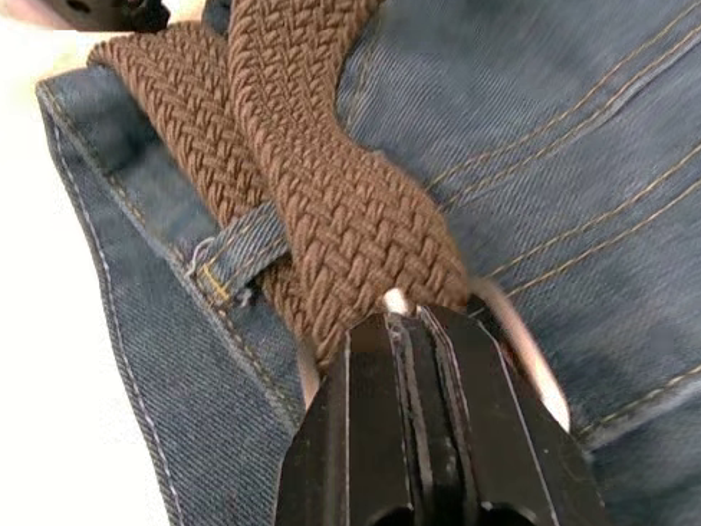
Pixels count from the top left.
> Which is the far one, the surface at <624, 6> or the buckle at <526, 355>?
the surface at <624, 6>
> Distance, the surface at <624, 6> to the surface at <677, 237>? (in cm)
6.8 cm
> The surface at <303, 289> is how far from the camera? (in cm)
9.8 cm
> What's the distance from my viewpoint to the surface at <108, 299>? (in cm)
14.6 cm
